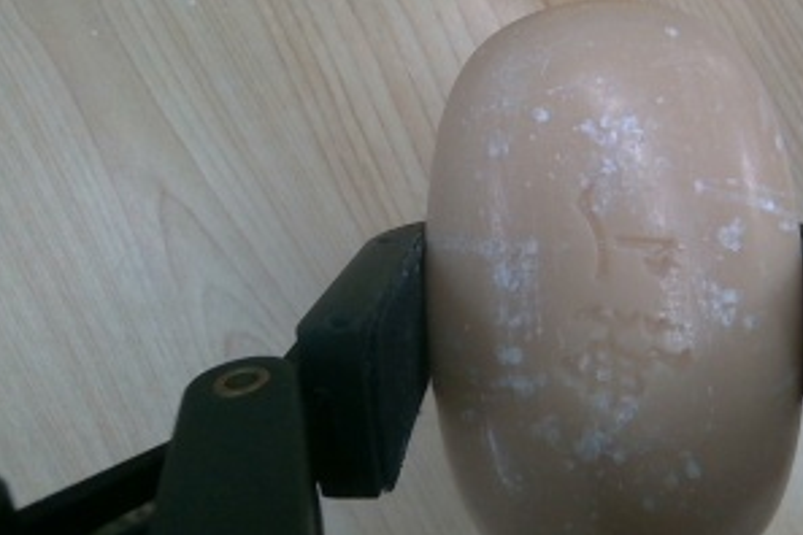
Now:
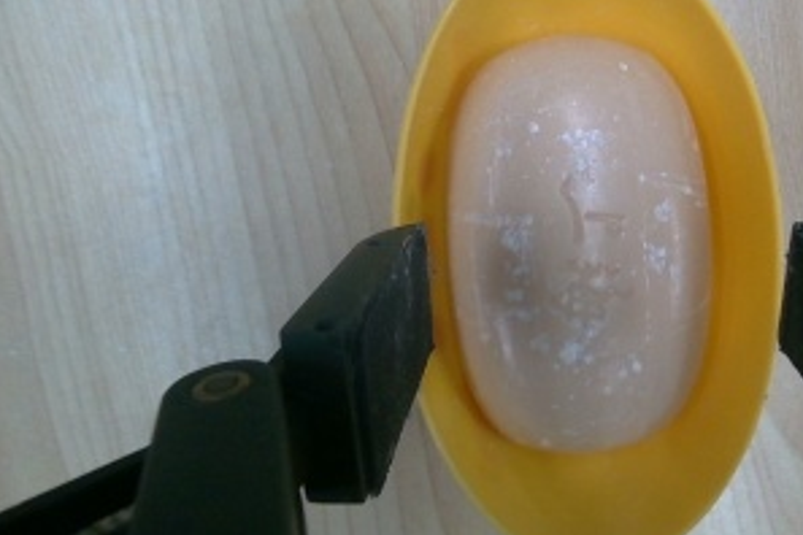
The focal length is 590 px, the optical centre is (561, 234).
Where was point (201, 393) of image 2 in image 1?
on the gripper
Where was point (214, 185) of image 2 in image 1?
out of view
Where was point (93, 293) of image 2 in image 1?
out of view
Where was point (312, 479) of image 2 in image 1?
on the gripper
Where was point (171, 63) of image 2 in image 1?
out of view
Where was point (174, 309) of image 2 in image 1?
out of view
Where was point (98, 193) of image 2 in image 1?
out of view
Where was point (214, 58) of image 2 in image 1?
out of view
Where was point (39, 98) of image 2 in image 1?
out of view
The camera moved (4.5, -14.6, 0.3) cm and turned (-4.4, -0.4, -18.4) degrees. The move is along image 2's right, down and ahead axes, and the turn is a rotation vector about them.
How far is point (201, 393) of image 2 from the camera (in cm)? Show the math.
In image 1: it moves with the camera, so can't triangulate
Depth by eye ≈ 6.2 cm
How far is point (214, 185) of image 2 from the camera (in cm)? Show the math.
In image 1: out of view, so can't triangulate
Depth by eye ≈ 16.6 cm
